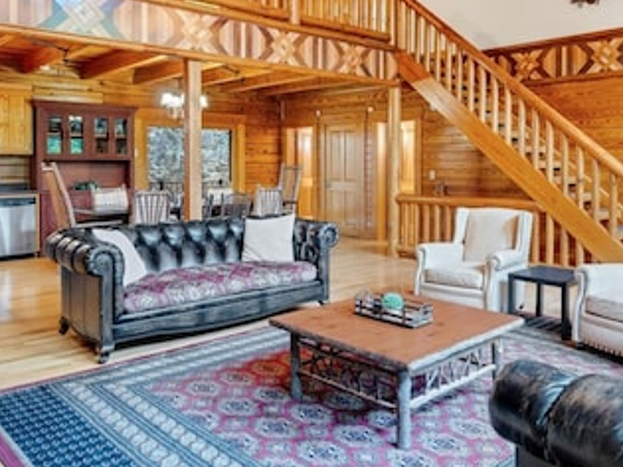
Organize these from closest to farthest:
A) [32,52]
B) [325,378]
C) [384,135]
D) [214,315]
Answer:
[325,378] < [214,315] < [32,52] < [384,135]

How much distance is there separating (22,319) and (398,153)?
15.7 ft

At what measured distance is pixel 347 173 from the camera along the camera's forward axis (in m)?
10.2

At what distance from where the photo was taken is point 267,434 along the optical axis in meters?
2.99

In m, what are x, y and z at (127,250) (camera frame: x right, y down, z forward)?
(-1.34, 0.10, 4.48)

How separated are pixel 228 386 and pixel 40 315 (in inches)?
99.6

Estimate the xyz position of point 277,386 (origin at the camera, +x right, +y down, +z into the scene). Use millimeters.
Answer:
(-177, 883, 3550)

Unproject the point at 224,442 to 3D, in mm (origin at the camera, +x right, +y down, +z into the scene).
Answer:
(-395, 977, 2938)

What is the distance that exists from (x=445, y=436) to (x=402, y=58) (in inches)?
220

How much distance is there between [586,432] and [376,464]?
1.43 m

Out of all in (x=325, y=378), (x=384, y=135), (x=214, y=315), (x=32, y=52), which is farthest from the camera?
(x=384, y=135)

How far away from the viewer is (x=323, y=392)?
345 centimetres

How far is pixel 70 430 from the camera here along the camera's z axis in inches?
124

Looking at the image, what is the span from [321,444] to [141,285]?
82.5 inches

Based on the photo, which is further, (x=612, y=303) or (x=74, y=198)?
(x=74, y=198)

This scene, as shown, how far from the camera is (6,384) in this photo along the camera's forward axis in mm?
3791

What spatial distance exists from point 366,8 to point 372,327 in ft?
16.9

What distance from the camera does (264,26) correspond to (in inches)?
239

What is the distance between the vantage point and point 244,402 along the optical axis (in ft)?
11.0

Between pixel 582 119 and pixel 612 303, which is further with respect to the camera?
pixel 582 119

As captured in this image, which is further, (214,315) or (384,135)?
(384,135)

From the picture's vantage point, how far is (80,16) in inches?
196

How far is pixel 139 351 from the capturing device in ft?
14.3
